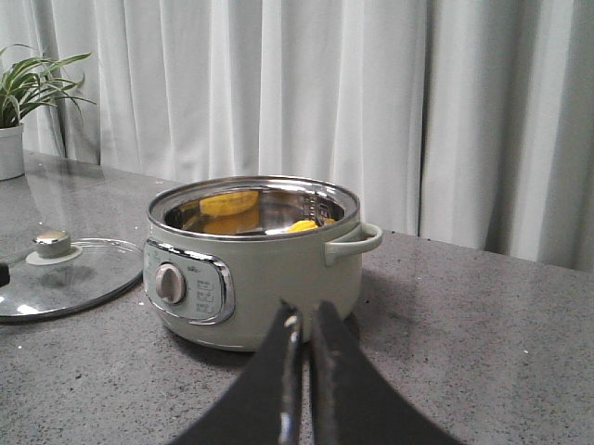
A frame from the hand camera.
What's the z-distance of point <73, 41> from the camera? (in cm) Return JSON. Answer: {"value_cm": 124.3}
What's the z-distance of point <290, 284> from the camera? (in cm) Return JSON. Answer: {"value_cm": 42.6}
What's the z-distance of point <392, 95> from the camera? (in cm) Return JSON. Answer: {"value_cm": 73.6}
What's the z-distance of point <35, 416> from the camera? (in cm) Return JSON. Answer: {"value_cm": 38.8}
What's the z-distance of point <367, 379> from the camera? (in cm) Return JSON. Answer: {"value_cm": 7.7}
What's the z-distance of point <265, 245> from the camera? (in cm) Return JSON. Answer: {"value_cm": 41.0}
